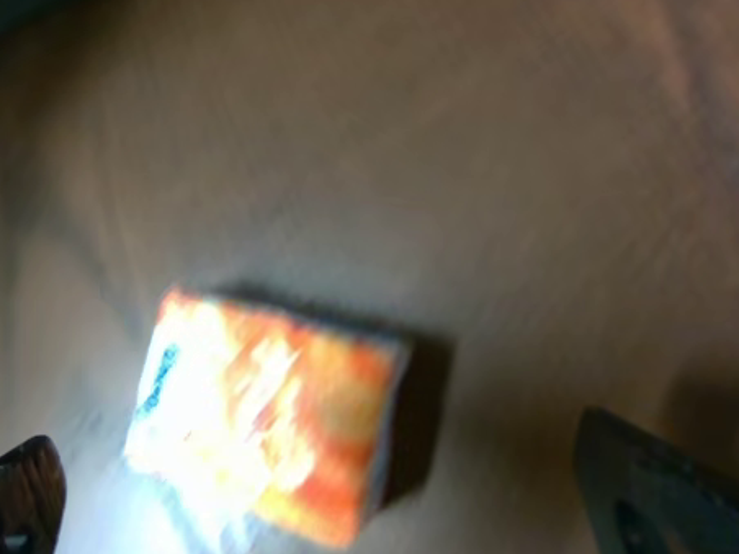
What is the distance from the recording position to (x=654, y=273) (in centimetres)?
15.2

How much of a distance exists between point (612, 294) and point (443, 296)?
0.045 m

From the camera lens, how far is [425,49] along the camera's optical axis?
0.577 feet

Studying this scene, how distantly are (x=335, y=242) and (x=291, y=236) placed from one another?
1.6 centimetres

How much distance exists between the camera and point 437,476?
15.7 cm

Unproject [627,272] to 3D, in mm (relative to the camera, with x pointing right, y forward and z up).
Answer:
(69, 153, 1)

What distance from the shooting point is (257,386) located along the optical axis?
141 millimetres

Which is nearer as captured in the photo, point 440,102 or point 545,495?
point 545,495

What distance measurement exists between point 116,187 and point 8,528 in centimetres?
15.5

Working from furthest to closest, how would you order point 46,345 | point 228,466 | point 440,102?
point 46,345 → point 440,102 → point 228,466

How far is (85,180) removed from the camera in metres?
0.203

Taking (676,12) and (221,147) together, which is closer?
(676,12)

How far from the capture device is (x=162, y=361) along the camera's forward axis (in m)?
0.151

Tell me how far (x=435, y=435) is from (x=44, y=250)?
16.9cm

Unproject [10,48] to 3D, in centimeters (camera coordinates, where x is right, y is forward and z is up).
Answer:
(-16.4, 22.3, 10.5)

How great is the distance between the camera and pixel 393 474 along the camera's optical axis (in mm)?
160

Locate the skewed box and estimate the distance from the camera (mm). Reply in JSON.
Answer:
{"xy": [273, 414], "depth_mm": 139}

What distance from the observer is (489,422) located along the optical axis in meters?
0.156
